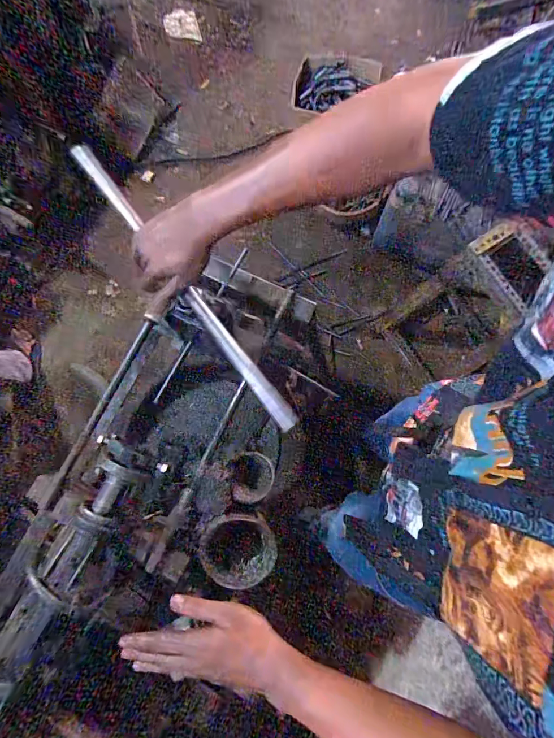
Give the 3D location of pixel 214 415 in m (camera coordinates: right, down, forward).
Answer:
(-0.116, 0.086, 0.702)

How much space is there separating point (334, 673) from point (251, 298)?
0.555 m

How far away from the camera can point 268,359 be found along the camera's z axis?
0.732m

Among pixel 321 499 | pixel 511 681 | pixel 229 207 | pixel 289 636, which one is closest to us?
pixel 511 681

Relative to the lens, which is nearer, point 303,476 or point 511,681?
point 511,681

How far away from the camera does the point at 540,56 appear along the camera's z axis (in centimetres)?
21.7

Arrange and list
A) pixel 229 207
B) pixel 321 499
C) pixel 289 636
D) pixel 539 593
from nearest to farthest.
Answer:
pixel 539 593, pixel 229 207, pixel 289 636, pixel 321 499

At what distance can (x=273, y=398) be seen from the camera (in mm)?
445

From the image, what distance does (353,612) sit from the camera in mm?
571

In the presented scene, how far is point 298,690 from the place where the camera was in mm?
352

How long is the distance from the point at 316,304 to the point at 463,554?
0.486 m

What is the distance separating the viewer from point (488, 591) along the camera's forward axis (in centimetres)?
26.3

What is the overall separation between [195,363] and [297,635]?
1.537 feet

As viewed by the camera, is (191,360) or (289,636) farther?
(191,360)

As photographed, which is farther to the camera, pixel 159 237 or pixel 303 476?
pixel 303 476

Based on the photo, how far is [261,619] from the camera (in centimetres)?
40.1

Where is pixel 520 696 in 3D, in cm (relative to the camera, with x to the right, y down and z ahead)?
(15.3, 20.5, 23.7)

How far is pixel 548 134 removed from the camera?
0.223 m

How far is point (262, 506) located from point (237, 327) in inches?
13.03

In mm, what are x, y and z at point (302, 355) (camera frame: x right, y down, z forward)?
(48, -26, 726)

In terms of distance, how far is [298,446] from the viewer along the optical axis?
2.328 ft

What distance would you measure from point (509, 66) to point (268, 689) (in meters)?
0.526

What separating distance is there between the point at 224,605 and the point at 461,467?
284 millimetres
